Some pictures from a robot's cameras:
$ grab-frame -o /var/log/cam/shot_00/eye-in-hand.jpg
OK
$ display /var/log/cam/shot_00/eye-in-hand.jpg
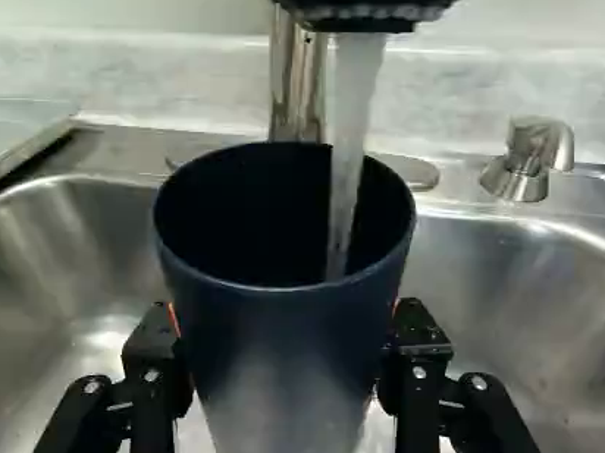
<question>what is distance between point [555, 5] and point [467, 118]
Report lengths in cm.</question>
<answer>11.6 cm</answer>
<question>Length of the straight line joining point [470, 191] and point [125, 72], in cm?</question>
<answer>37.9 cm</answer>
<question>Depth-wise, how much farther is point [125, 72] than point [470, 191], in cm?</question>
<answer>6.5 cm</answer>
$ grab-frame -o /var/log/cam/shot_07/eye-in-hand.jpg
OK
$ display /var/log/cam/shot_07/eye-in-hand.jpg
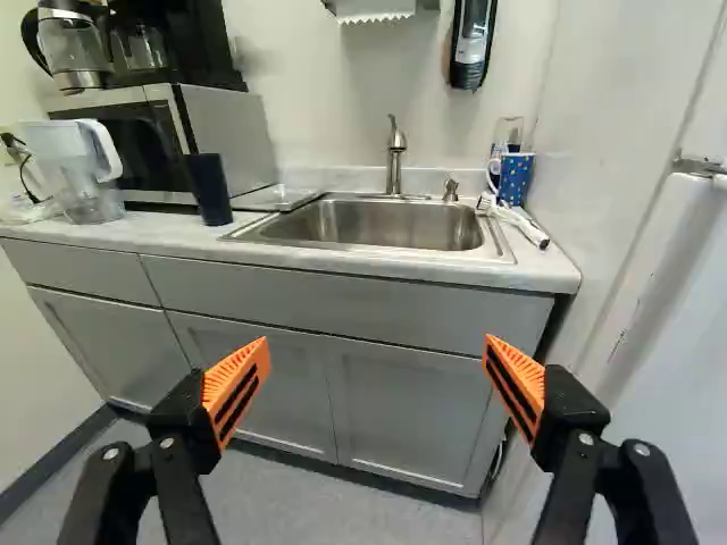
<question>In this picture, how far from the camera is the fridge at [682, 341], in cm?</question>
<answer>29.7 cm</answer>
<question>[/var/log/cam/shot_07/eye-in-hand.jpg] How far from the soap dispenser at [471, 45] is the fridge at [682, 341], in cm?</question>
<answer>83.1 cm</answer>
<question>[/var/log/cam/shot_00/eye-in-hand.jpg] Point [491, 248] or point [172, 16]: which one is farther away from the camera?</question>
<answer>point [172, 16]</answer>
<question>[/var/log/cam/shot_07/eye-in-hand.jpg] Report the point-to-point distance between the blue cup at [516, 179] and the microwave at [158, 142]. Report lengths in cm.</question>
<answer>100.1 cm</answer>
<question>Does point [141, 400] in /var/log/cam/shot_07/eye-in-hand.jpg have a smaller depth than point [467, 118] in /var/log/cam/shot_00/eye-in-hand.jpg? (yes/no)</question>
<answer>no</answer>
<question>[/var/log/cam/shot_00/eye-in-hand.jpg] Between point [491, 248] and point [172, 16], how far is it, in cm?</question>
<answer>38.5 cm</answer>
